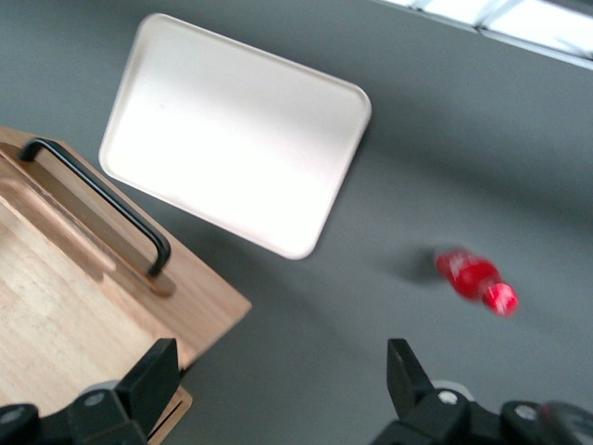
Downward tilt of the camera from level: 80 degrees
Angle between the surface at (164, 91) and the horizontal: 0 degrees
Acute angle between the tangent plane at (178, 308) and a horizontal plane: 88 degrees
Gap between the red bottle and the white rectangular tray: 166 mm
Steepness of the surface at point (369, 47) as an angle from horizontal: 0 degrees
